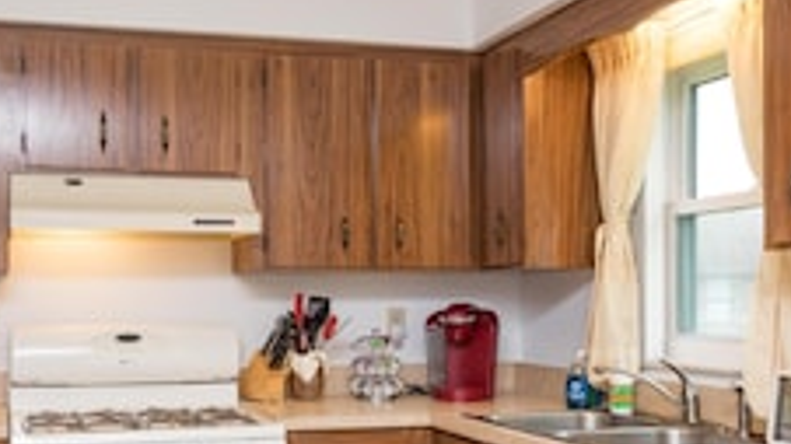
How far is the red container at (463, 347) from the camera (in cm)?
345.9
